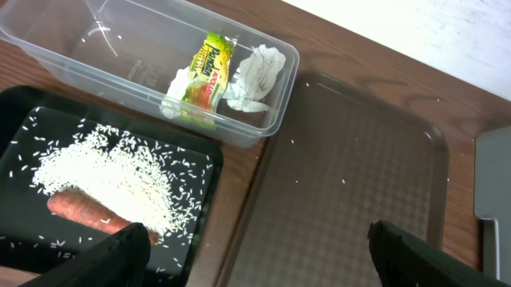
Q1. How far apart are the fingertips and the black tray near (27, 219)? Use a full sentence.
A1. The distance from the fingertips to the black tray near (27, 219) is 34.4 centimetres.

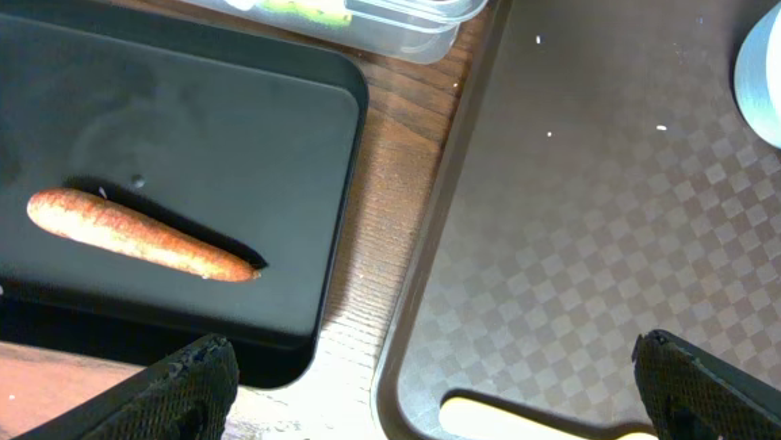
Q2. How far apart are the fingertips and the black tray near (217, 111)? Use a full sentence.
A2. The distance from the fingertips to the black tray near (217, 111) is 24.2 centimetres.

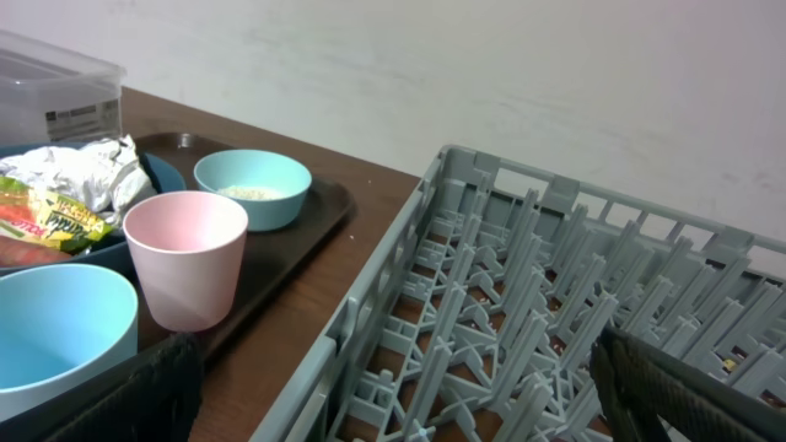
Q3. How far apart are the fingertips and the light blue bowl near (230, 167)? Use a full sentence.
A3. The distance from the fingertips to the light blue bowl near (230, 167) is 41.3 centimetres.

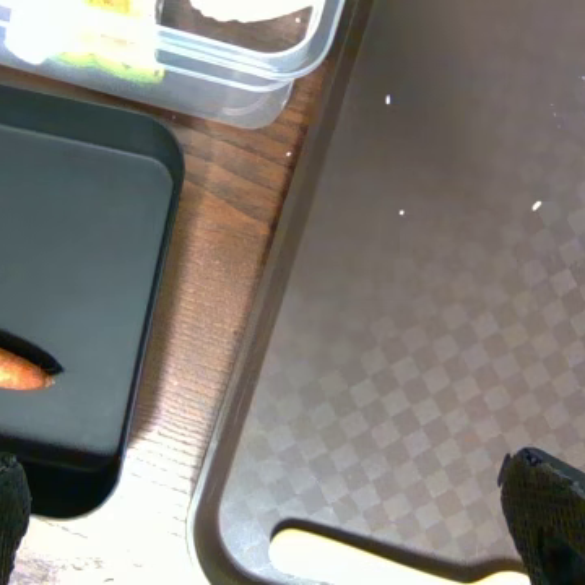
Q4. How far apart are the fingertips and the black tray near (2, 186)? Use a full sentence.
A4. The distance from the fingertips to the black tray near (2, 186) is 24.2 centimetres.

